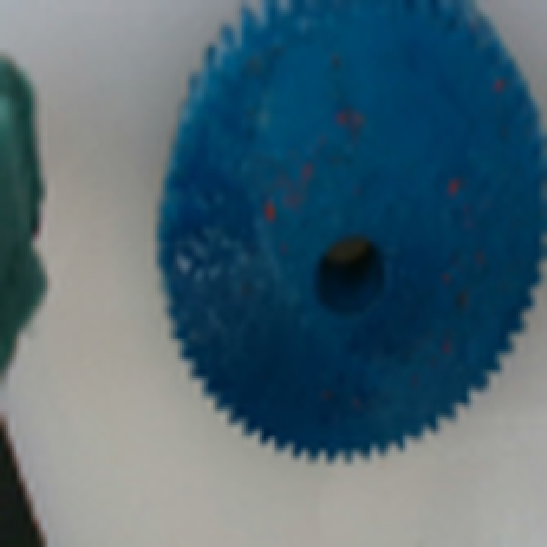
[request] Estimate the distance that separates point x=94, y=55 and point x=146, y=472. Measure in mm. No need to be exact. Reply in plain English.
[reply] The segment joining point x=94, y=55 and point x=146, y=472 has a length of 313 mm.
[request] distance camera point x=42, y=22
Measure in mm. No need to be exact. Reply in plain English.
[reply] Point x=42, y=22 lies at roughly 274 mm from the camera.
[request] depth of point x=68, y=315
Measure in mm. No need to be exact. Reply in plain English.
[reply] The camera sees point x=68, y=315 at a depth of 339 mm.
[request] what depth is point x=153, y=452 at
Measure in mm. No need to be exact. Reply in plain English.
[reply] In this image, the depth of point x=153, y=452 is roughly 365 mm.
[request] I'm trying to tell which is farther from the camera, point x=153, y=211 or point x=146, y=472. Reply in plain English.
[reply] As for point x=153, y=211 and point x=146, y=472, the farther away is point x=146, y=472.
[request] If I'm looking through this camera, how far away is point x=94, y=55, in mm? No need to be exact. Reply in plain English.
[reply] The camera is separated from point x=94, y=55 by 277 mm.
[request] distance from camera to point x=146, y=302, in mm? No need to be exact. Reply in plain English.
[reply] The distance between the lens and point x=146, y=302 is 326 mm.
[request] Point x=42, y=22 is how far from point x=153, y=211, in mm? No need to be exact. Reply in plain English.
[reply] The distance of point x=153, y=211 from point x=42, y=22 is about 144 mm.
